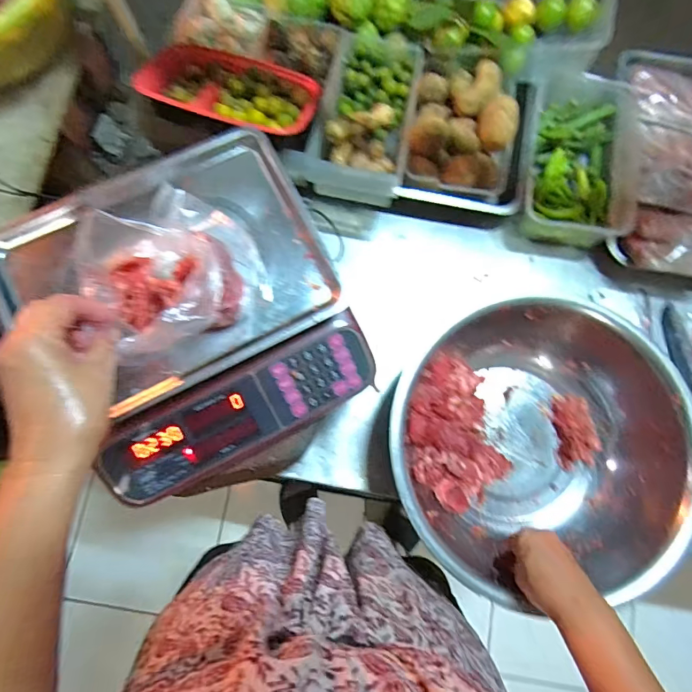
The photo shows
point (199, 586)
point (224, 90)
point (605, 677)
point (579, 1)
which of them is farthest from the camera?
point (579, 1)

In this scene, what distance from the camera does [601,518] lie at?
22.48 inches

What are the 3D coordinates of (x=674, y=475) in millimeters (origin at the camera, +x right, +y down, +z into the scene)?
(407, 160, 525)

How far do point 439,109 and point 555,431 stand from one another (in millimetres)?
527

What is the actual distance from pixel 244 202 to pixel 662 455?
0.599 meters

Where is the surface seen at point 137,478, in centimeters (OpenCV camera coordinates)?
(-22.5, 14.3, 45.7)

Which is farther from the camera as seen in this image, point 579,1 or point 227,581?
point 579,1

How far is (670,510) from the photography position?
52.0 cm

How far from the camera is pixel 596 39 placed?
63.8 centimetres

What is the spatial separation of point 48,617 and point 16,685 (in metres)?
0.035

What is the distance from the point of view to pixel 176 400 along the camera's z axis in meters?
0.446

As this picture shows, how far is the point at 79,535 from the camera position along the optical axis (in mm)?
1049

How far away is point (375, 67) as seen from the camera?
682 millimetres

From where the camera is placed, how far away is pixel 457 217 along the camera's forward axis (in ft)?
2.250

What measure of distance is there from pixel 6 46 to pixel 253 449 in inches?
20.72

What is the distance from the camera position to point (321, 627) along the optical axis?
35.5 centimetres

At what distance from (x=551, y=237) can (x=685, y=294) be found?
0.733 ft

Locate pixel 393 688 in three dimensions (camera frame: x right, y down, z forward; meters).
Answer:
(0.029, 0.208, 0.257)

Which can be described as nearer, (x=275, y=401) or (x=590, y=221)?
(x=275, y=401)

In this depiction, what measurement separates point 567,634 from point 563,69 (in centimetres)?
78.4

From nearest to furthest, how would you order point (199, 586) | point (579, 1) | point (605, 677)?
point (605, 677) → point (199, 586) → point (579, 1)

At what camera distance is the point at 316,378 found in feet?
1.602

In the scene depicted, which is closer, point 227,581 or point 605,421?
point 227,581
